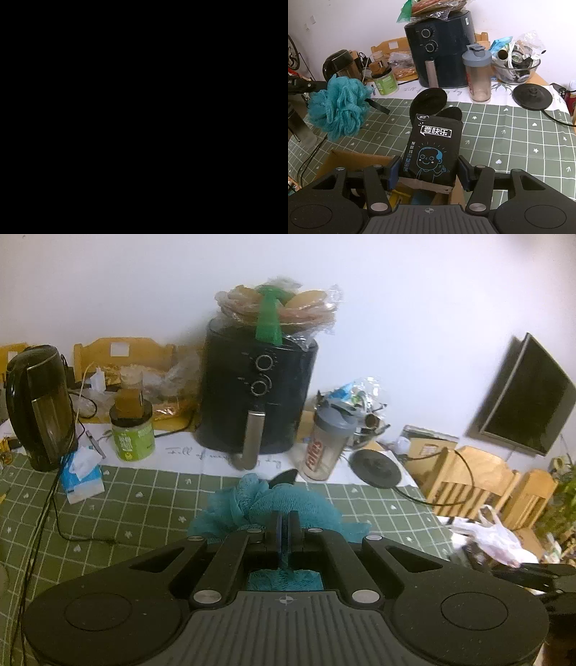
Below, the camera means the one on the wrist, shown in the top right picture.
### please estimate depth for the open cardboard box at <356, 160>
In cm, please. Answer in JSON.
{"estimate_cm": 28.7}

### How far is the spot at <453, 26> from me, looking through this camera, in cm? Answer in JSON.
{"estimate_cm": 49.4}

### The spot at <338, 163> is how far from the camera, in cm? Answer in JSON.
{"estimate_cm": 30.9}

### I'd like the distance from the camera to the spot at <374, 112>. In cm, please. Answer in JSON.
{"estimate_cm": 66.5}

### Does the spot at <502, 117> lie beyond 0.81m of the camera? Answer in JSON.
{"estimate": false}

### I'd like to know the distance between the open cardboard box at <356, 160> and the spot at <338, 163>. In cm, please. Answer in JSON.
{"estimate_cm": 6.4}

